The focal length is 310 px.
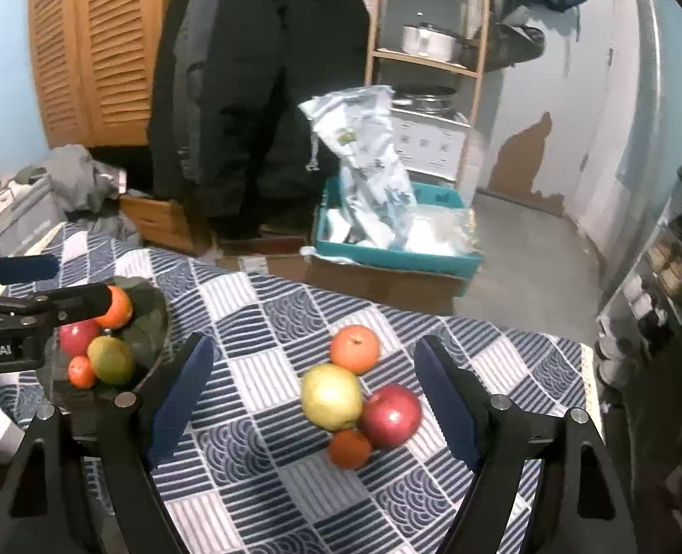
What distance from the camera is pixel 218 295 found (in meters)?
0.425

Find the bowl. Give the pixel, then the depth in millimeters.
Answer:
(150,325), 393 millimeters

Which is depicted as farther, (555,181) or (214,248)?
(555,181)

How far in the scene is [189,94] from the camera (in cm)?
51.4

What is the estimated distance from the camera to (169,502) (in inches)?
8.35

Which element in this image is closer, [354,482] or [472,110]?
[354,482]

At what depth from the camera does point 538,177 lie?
1.434 meters

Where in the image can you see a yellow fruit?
(331, 397)

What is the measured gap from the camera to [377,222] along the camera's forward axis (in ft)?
2.104

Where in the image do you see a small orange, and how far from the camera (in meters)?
(349, 448), 0.283 meters

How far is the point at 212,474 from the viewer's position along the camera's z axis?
10.03 inches

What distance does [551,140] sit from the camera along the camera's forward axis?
1269mm

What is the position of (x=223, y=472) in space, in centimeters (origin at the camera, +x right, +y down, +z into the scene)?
(-11.9, 21.3, 26.1)

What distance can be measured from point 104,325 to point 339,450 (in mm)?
369

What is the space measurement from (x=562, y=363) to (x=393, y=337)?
292mm

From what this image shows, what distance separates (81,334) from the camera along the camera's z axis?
1.010 ft

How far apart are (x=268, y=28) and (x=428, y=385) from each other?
66.6 cm

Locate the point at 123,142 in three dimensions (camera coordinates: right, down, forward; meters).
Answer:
(-0.671, -0.416, 0.707)

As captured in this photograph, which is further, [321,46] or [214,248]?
[214,248]

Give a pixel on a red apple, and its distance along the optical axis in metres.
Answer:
[392,415], 0.289 metres

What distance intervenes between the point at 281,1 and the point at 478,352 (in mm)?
754
